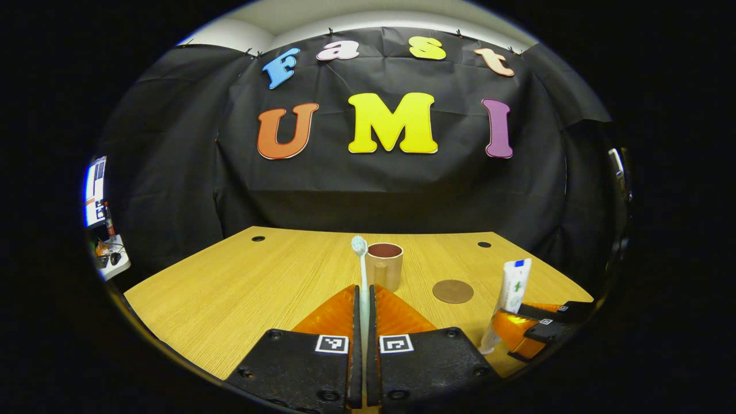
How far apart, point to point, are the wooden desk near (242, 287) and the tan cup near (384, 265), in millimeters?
299 mm
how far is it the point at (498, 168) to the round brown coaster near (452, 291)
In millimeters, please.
614 mm
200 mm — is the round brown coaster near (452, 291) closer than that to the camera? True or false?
False
